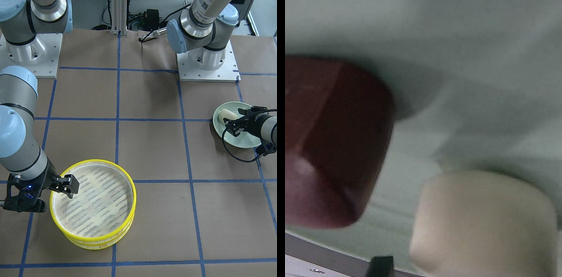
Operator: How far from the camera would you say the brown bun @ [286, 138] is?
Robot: 0.103 metres
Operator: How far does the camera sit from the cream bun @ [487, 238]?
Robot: 0.141 metres
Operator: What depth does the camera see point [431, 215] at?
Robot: 0.151 metres
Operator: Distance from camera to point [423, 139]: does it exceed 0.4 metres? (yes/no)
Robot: no
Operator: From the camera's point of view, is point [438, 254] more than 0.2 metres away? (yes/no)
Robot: no
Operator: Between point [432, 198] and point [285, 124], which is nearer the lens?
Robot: point [285, 124]
